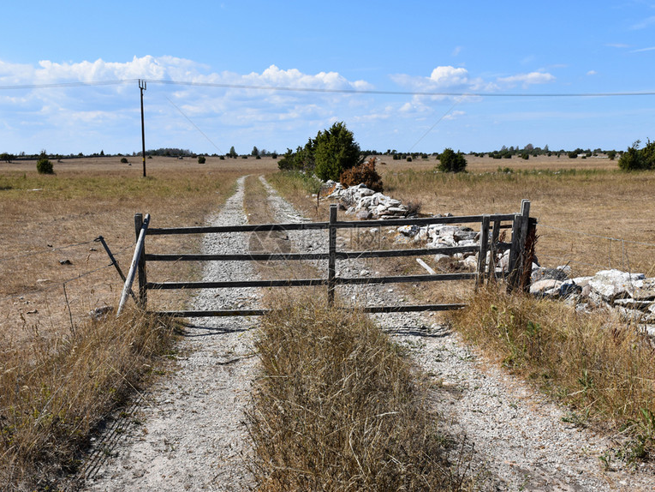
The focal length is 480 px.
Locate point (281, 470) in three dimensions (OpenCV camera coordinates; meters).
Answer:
(-0.31, 1.48, 3.15)

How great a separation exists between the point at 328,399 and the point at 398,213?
14.7m

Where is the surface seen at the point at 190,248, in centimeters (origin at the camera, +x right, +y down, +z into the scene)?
(-404, 6, 1393)

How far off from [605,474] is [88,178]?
5265cm

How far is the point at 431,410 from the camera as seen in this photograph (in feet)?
15.1

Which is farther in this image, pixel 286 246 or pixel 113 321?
pixel 286 246

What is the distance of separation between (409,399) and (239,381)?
2004 millimetres

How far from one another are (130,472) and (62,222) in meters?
17.9

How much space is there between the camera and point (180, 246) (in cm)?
1423

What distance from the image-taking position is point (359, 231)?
50.9ft

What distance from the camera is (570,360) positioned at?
16.5ft

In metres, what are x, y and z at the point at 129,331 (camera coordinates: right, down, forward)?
(-2.39, 1.03, 5.69)

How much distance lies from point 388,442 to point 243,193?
101ft

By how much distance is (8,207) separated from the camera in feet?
75.5

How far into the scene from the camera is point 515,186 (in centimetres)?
3168

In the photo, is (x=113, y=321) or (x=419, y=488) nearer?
(x=419, y=488)

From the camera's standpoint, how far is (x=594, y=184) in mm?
32960

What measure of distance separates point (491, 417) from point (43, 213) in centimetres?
2273

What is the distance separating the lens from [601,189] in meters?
30.5

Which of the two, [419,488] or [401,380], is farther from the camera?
[401,380]

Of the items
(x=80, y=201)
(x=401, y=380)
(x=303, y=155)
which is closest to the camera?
(x=401, y=380)

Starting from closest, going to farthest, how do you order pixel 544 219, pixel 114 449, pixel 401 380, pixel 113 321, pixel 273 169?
pixel 114 449
pixel 401 380
pixel 113 321
pixel 544 219
pixel 273 169

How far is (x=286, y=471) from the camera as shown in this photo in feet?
10.4
